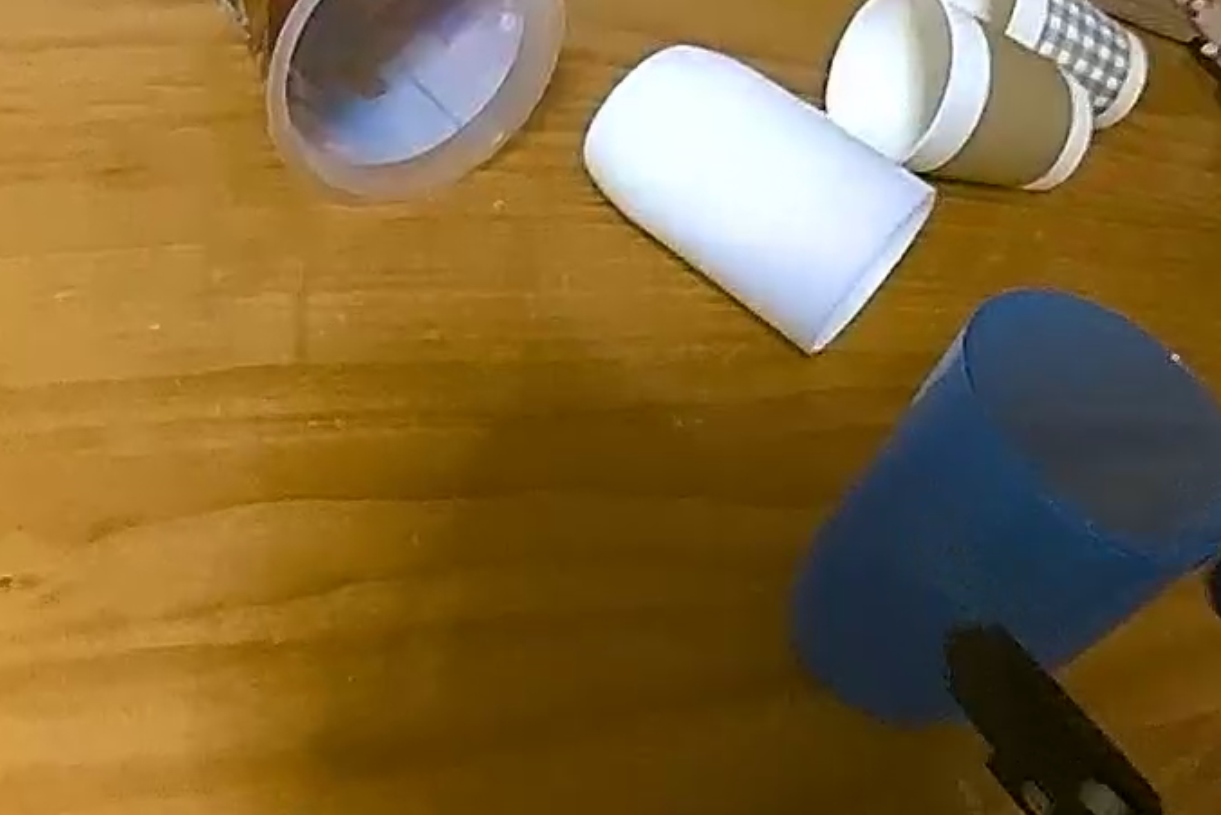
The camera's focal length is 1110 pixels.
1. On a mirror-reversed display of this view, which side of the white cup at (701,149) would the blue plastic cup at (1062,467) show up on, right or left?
left
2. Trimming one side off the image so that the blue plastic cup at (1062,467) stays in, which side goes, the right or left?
left
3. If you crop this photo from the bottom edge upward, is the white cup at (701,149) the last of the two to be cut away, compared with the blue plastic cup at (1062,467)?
yes
